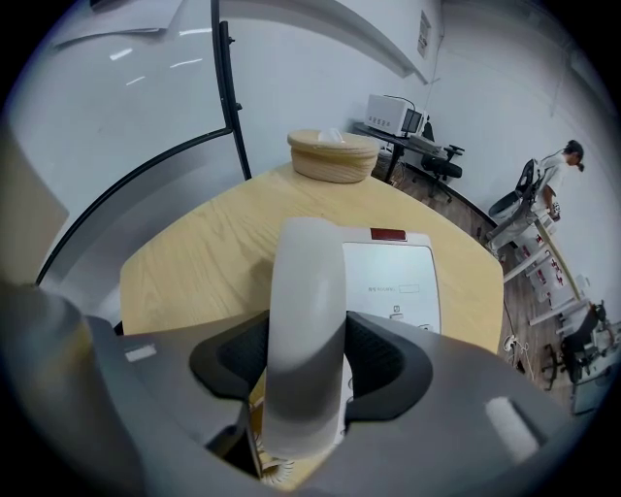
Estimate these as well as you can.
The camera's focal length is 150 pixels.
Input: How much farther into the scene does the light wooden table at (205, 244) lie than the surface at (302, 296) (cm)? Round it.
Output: 12 cm
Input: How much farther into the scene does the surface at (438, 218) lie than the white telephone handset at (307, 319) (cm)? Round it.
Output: 18 cm
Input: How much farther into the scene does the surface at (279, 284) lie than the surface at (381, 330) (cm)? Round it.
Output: 2 cm
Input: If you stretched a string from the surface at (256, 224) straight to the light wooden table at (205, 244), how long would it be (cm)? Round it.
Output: 9 cm
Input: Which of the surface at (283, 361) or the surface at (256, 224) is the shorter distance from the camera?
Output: The surface at (283, 361)
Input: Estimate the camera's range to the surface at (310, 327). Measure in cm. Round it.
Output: 8 cm
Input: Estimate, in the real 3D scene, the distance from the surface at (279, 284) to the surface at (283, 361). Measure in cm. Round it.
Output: 5 cm
